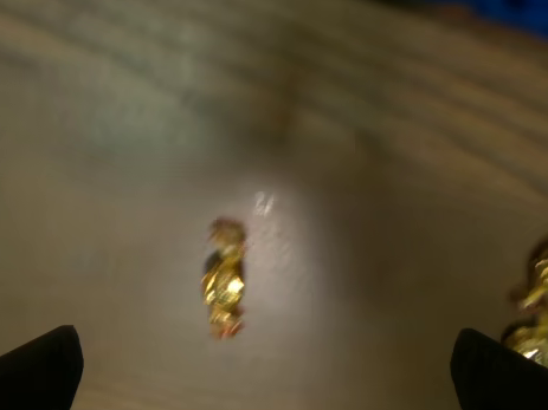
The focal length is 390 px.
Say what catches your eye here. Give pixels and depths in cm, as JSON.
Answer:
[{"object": "lone gold candy", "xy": [223, 280], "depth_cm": 20.1}]

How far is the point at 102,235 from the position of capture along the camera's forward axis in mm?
193

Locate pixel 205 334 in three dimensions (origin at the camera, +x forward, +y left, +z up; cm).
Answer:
(20.9, 3.7, -7.1)

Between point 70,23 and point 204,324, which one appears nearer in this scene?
point 70,23

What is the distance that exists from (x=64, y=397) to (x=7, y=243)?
0.137m

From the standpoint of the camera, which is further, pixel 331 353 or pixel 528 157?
pixel 331 353

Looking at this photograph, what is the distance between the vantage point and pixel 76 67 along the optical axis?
17.3cm

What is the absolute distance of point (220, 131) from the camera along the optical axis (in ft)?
0.597

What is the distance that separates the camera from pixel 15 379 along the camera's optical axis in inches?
2.80

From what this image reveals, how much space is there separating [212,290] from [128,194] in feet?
0.212

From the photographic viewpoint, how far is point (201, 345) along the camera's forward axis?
21.1 centimetres

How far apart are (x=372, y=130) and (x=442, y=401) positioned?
0.539ft

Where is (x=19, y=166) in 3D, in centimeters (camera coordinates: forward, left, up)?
(18.3, 12.1, 1.9)

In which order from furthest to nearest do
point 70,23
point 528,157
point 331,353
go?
point 331,353 > point 528,157 > point 70,23

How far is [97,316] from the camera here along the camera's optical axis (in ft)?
0.669

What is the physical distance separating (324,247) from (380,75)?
0.087m

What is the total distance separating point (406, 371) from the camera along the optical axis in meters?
0.219

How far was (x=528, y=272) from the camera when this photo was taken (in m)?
0.205
